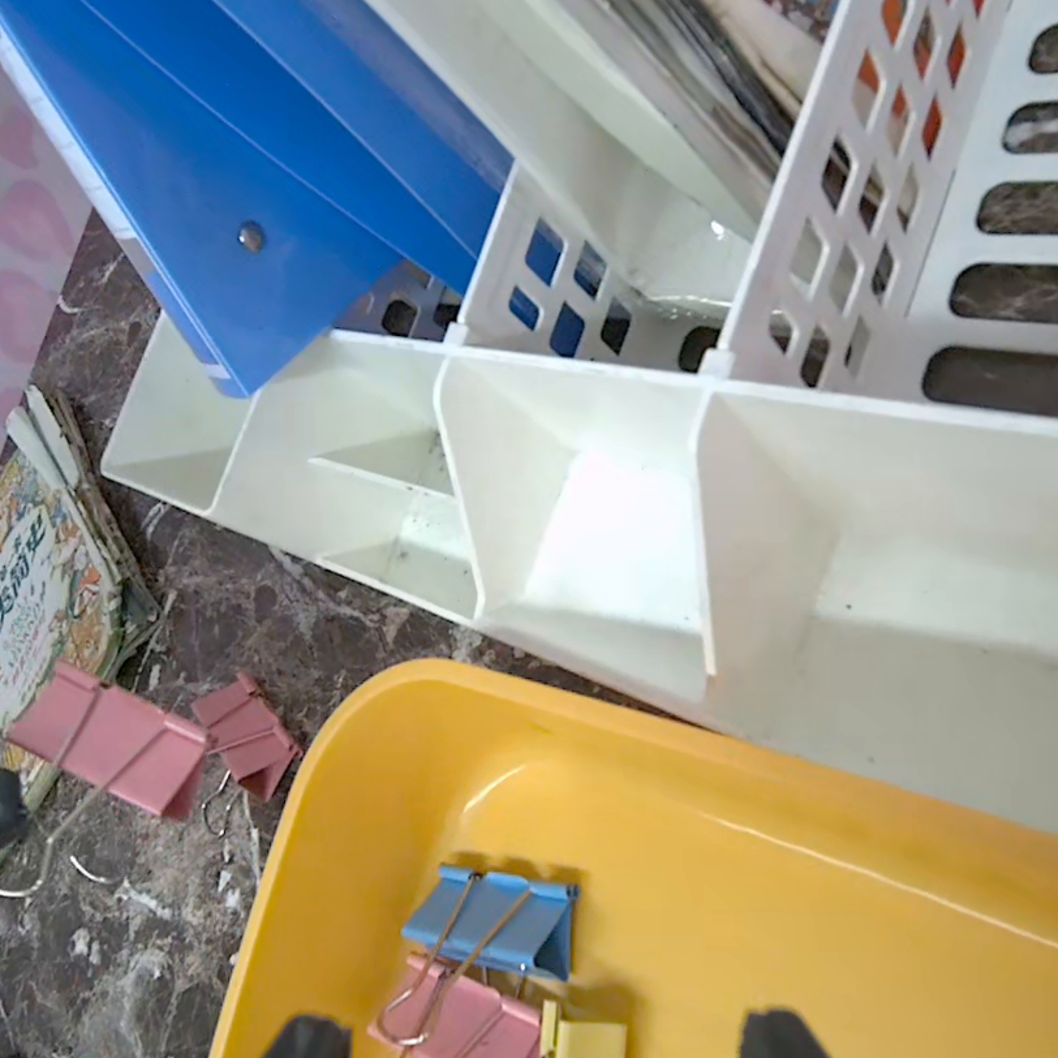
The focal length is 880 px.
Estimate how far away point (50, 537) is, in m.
0.517
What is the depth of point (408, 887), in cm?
28.2
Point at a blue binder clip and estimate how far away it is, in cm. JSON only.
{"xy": [498, 920], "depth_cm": 26.3}
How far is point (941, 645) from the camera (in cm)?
22.5
